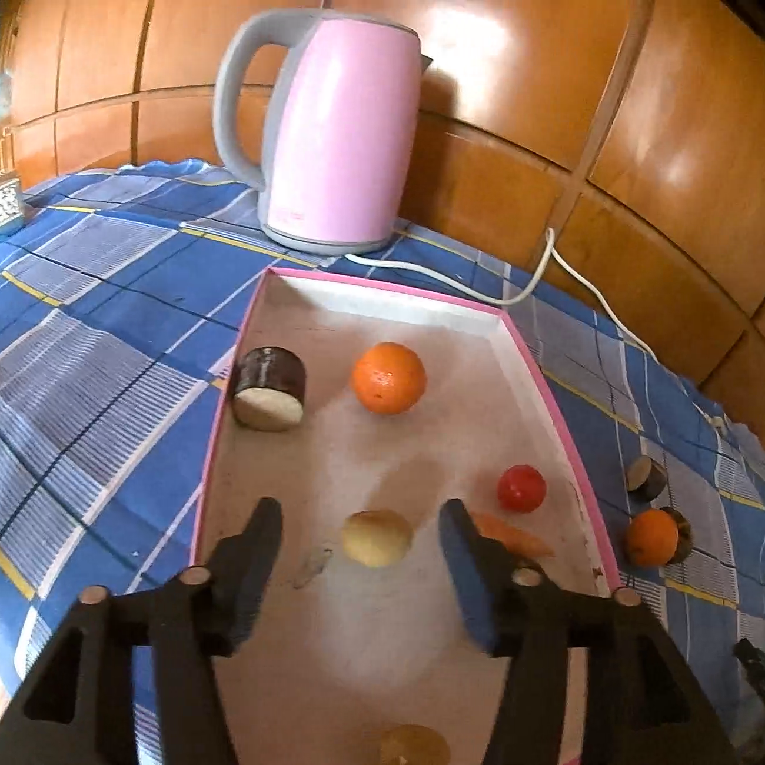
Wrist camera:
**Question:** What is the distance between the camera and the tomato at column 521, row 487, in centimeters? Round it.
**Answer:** 16 cm.

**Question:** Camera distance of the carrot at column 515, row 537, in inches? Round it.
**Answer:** About 6 in.

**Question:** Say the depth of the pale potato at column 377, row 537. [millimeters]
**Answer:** Roughly 132 mm from the viewpoint.

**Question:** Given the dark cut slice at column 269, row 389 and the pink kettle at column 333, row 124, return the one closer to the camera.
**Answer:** That's the dark cut slice.

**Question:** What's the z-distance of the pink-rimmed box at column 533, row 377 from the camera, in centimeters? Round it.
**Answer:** It's about 22 cm away.

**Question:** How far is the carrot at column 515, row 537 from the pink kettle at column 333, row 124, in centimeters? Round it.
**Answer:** Approximately 31 cm.

